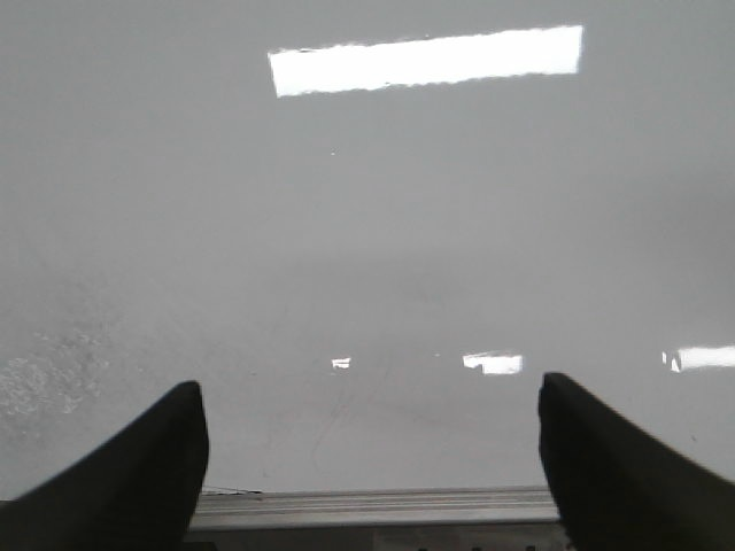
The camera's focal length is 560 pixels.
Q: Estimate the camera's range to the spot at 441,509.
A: approximately 32.2 centimetres
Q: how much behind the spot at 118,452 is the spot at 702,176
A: approximately 24.5 centimetres
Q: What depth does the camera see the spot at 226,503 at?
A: approximately 33.2 centimetres
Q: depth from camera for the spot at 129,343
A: approximately 34.7 centimetres
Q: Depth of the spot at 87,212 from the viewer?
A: approximately 35.6 centimetres
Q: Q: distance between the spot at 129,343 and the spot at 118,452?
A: approximately 28.6 centimetres
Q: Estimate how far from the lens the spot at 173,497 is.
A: approximately 9.3 centimetres
